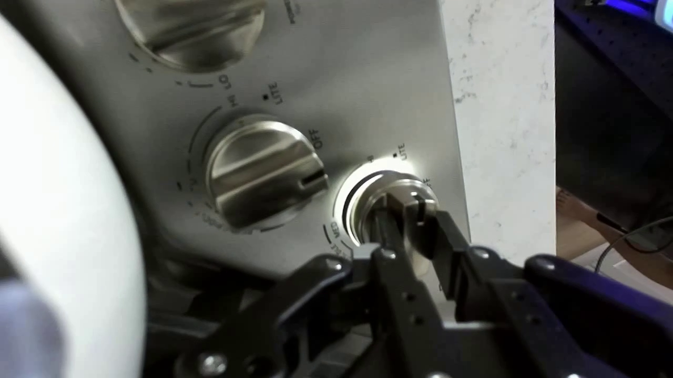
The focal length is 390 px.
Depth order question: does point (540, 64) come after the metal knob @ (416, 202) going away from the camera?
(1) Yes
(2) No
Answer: (1)
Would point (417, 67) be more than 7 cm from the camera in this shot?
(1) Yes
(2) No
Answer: (1)
